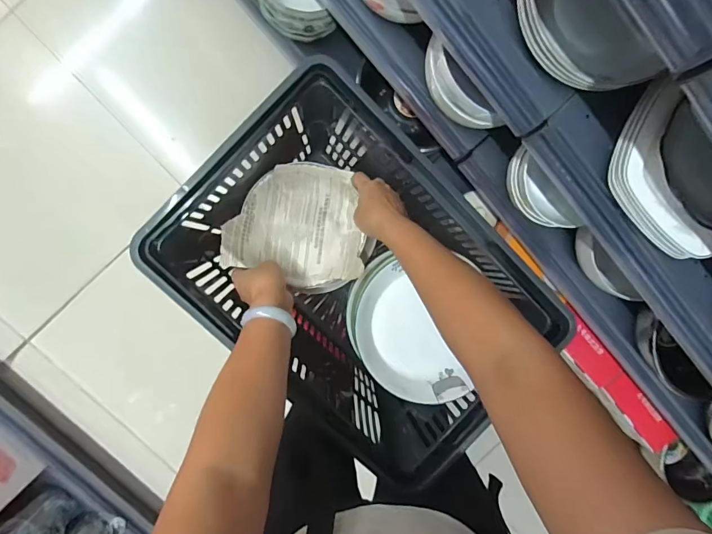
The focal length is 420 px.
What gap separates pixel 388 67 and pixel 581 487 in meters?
0.72

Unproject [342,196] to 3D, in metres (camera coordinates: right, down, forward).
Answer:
(-0.019, -0.103, 0.608)

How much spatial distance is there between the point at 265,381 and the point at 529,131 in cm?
43.7

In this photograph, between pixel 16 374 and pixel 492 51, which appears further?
pixel 16 374

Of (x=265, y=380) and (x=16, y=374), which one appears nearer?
(x=265, y=380)

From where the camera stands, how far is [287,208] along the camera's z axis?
618mm

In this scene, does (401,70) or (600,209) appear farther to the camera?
(401,70)

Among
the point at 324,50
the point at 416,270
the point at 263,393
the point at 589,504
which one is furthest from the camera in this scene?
the point at 324,50

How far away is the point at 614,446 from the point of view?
0.873 ft

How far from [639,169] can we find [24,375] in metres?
1.41

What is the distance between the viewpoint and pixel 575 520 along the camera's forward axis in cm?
24.6

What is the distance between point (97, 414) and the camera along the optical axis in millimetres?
1150

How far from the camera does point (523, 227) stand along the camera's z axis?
80.6cm

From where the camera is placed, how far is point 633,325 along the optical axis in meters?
0.79

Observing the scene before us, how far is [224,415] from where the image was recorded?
0.37m

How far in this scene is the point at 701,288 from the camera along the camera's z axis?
55.4cm

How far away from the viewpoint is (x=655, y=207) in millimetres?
502

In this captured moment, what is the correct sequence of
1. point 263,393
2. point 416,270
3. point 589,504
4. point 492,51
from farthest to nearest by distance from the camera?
point 492,51
point 416,270
point 263,393
point 589,504

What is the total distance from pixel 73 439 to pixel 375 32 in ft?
3.97

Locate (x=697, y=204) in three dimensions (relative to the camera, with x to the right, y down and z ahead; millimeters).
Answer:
(399, -73, 487)

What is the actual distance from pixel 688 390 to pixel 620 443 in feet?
1.96

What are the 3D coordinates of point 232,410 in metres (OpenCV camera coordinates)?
(-0.110, 0.128, 0.372)

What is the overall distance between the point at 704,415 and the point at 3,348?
5.458 ft
